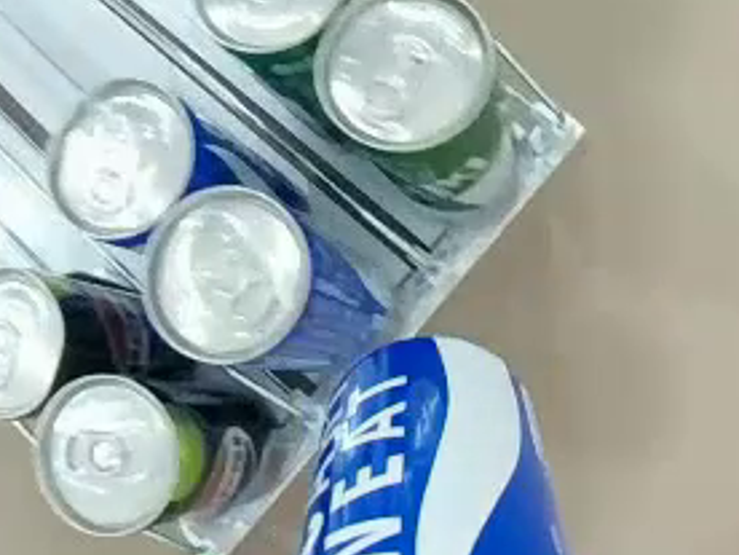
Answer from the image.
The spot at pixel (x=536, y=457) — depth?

16.8 cm

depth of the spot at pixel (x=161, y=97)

29.3 cm

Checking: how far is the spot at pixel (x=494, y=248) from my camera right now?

40.6 cm

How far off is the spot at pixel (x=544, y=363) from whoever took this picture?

39.5 cm

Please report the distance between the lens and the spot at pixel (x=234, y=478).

34.7 cm

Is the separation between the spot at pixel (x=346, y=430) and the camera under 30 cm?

yep

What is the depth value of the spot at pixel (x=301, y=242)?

27.5 cm

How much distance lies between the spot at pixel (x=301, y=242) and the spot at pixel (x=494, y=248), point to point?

14.9 cm

